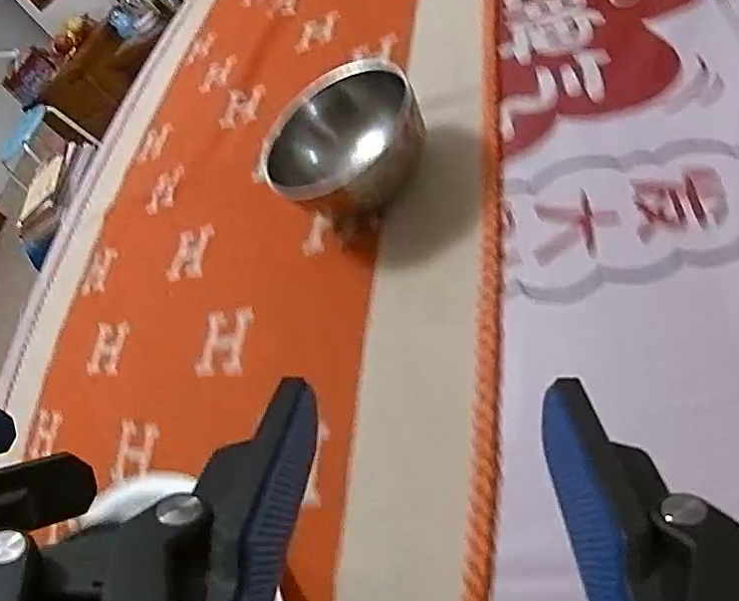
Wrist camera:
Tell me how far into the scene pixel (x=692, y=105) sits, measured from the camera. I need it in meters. approx. 0.305 meters
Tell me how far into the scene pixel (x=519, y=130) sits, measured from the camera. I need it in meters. approx. 0.368 meters
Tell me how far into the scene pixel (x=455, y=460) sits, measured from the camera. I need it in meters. approx. 0.287 meters
